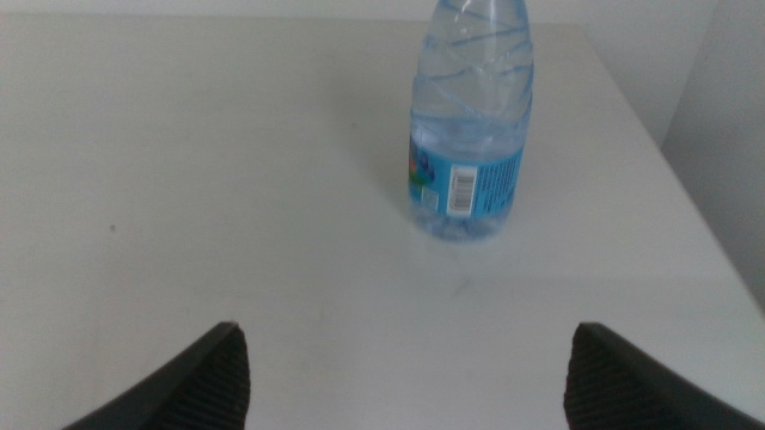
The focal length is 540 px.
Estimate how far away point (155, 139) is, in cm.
39.9
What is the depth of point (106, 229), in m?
0.325
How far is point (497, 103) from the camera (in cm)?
25.9
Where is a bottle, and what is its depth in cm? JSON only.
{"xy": [470, 131], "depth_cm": 26.8}
